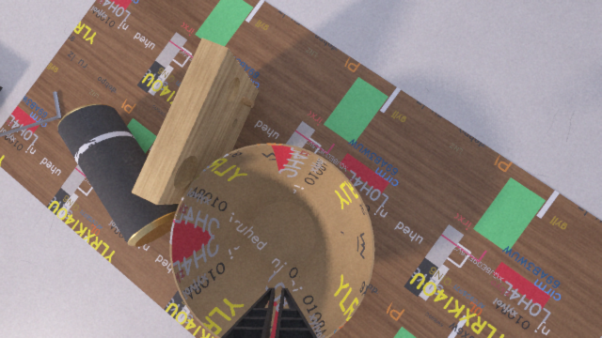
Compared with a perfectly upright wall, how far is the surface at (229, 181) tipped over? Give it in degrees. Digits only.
33

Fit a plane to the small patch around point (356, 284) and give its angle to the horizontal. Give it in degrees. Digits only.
66

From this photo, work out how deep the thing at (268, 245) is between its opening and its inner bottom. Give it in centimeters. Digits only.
7

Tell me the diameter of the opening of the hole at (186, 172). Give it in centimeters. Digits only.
3

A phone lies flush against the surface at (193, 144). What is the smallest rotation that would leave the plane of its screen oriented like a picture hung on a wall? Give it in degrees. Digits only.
0

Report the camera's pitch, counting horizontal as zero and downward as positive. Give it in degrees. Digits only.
82

